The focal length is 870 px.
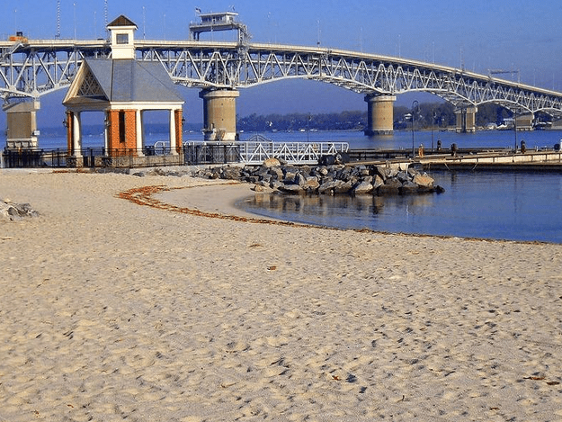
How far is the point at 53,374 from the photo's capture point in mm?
6466

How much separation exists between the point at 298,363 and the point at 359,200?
25.8 m

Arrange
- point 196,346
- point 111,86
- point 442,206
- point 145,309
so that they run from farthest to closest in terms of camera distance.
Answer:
point 111,86 → point 442,206 → point 145,309 → point 196,346

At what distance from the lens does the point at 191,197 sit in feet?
92.1

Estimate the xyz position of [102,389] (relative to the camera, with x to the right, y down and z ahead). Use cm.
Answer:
(-125, 124, 615)

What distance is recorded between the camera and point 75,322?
817 cm

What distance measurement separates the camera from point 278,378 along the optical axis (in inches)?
252

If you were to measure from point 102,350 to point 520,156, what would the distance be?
51.1 metres

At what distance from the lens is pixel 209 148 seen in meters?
41.7

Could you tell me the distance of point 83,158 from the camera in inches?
1437

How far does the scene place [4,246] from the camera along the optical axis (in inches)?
522

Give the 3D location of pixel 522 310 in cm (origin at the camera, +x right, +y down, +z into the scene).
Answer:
(242, 100, 868)

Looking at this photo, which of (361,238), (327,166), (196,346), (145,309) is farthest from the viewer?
(327,166)

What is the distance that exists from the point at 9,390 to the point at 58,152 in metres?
33.5

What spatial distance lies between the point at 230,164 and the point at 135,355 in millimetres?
34536

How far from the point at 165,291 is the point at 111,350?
8.46ft

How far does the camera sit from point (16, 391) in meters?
6.06

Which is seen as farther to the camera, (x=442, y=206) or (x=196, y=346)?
(x=442, y=206)

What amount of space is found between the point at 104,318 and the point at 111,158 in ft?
92.8

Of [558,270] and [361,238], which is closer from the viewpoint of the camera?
[558,270]

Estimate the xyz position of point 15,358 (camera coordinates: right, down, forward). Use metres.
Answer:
(-2.07, 1.15, 6.87)

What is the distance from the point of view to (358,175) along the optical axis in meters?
37.3

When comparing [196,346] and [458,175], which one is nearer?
[196,346]
